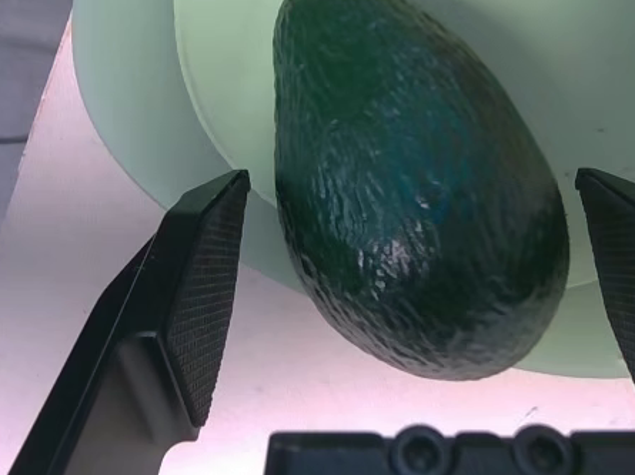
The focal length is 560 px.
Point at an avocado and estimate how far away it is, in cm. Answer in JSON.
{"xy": [421, 204], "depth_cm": 9.0}
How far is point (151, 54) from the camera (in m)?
0.16
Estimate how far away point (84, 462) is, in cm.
6.5
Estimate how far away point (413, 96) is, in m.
0.10
